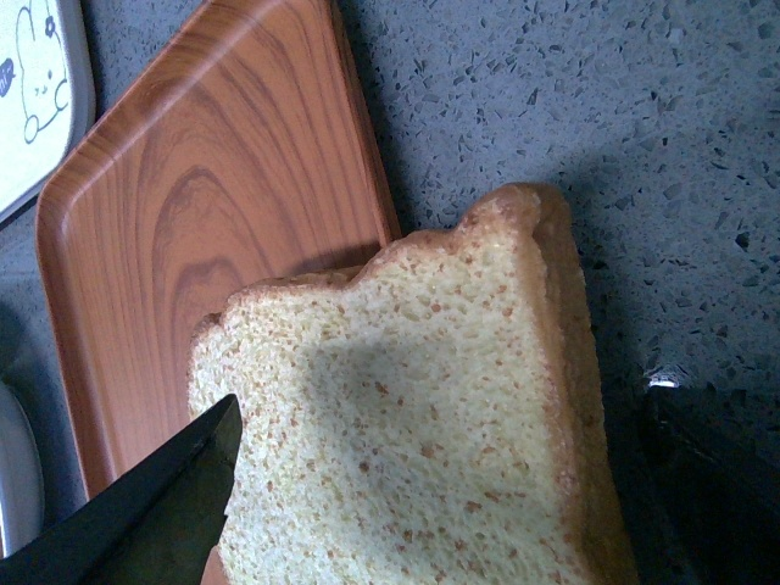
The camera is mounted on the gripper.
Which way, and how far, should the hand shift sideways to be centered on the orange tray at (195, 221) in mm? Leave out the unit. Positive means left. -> +82
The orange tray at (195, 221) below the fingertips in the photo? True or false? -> false
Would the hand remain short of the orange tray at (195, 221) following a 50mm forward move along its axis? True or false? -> true
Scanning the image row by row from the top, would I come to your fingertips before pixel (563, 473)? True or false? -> true
